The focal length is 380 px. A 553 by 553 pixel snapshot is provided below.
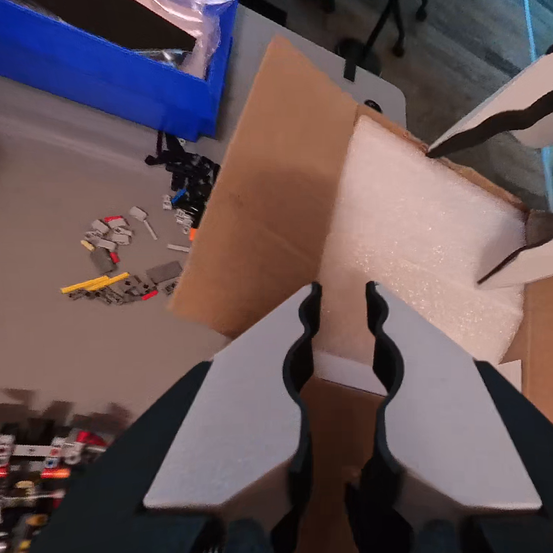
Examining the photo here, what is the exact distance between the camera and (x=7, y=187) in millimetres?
424

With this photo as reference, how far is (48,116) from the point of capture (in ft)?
1.528

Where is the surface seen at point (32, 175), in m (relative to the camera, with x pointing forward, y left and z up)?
(0.436, 0.228, 0.090)

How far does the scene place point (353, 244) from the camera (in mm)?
173

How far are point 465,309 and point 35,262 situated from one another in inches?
15.19

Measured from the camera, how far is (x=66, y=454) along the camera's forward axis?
0.322 meters

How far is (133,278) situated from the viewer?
1.355 feet

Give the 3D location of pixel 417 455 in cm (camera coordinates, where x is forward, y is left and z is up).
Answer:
(6.3, -2.7, -3.4)

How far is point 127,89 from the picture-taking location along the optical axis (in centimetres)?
44.4

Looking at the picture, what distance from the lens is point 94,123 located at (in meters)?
0.478

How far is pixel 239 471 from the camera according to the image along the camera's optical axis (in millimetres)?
66

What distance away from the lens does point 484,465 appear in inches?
2.31

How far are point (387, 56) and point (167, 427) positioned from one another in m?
2.263

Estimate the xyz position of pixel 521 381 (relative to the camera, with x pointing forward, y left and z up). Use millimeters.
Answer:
(172, -129, -56)
